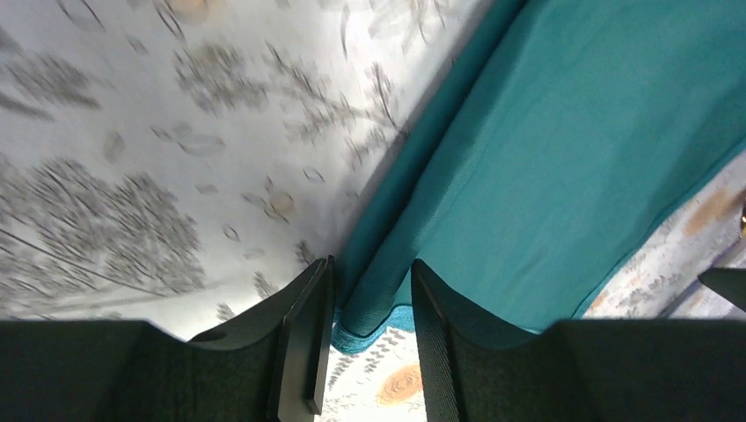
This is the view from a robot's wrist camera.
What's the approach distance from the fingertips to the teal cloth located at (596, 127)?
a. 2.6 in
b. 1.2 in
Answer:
a
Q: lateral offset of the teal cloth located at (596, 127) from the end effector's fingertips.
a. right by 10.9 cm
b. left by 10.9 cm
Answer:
a
